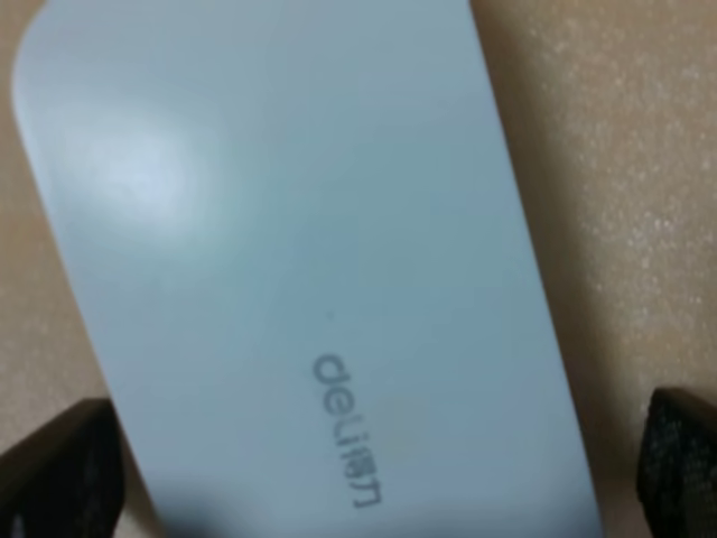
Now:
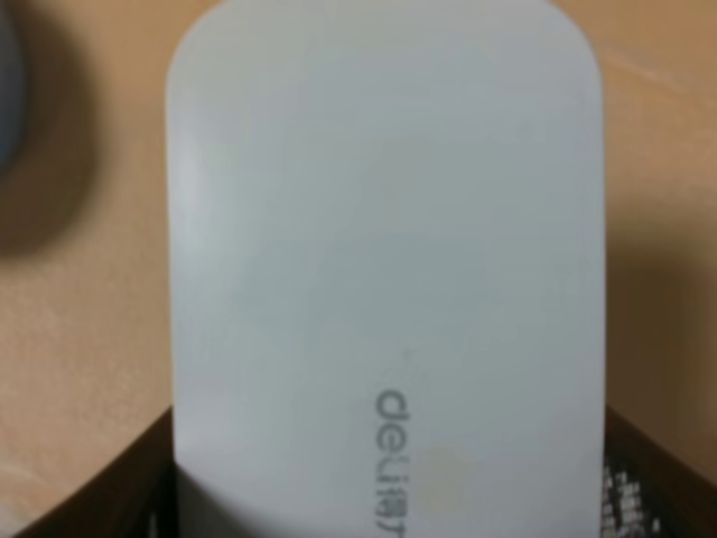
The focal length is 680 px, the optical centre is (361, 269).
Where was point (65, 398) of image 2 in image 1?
out of view
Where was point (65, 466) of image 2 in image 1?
out of view
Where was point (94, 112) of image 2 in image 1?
out of view
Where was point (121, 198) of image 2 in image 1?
out of view
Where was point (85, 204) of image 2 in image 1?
out of view
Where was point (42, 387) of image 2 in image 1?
out of view
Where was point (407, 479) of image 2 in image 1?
moved
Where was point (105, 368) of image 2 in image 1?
out of view
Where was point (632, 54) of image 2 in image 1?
out of view
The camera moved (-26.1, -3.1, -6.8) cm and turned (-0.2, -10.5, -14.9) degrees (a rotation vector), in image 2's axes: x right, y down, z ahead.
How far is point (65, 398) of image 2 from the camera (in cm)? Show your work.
In image 1: out of view, so can't triangulate
Estimated depth ≈ 27.8 cm
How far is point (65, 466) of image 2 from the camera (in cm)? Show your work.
In image 1: out of view, so can't triangulate
Estimated depth ≈ 28.3 cm
